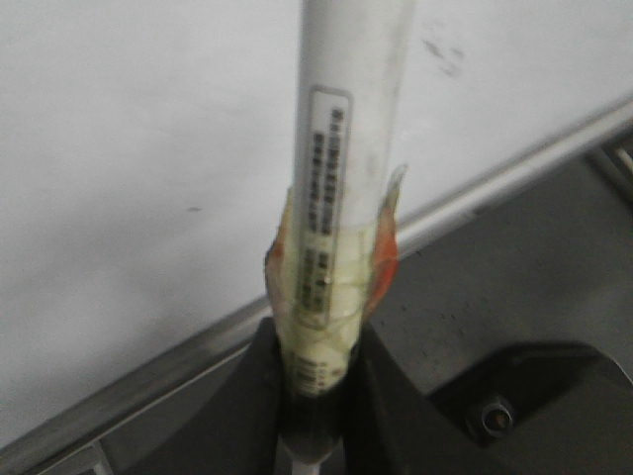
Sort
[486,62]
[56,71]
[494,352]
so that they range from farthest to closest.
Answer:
[494,352] → [486,62] → [56,71]

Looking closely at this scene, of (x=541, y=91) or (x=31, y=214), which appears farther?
(x=541, y=91)

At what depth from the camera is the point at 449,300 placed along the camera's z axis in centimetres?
108.3

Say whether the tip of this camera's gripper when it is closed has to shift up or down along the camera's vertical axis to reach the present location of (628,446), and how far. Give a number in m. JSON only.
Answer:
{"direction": "down", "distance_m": 0.270}

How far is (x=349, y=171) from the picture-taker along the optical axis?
0.235 feet

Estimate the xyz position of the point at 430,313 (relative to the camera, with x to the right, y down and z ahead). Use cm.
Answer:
(25.0, 21.0, 107.6)

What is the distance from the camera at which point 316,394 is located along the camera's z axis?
0.312 feet

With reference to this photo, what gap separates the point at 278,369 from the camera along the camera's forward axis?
8.9 cm

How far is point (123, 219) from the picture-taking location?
0.595 ft

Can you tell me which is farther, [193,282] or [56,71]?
[193,282]

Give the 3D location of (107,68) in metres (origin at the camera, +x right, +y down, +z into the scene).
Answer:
(-0.062, -0.044, 0.146)

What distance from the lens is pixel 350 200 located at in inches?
2.93

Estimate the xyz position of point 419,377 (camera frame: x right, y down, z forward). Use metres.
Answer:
(0.219, 0.340, 1.044)

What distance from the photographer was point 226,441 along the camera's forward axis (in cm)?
6.7

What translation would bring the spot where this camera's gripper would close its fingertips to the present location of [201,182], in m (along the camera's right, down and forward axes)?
(-0.044, -0.047, 0.071)

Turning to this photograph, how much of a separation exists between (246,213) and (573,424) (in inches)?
30.02

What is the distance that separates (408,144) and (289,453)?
6.09 inches

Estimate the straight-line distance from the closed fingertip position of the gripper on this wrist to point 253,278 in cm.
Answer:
12.1

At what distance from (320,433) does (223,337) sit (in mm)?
153

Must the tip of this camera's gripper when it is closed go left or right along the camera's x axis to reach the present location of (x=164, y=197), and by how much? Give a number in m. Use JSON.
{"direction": "left", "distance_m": 0.057}

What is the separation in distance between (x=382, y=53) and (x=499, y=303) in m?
1.108

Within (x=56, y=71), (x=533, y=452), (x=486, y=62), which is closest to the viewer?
(x=56, y=71)

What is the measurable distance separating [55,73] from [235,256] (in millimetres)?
106

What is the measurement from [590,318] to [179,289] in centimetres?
108.5

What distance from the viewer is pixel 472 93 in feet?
0.723

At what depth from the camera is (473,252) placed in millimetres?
1109

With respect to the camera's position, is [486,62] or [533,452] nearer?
[486,62]
